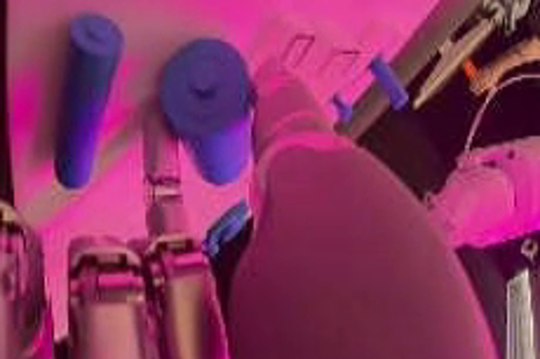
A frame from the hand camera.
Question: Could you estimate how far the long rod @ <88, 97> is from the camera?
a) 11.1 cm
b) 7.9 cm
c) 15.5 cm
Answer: b) 7.9 cm

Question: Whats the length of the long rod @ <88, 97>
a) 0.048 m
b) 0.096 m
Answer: a) 0.048 m

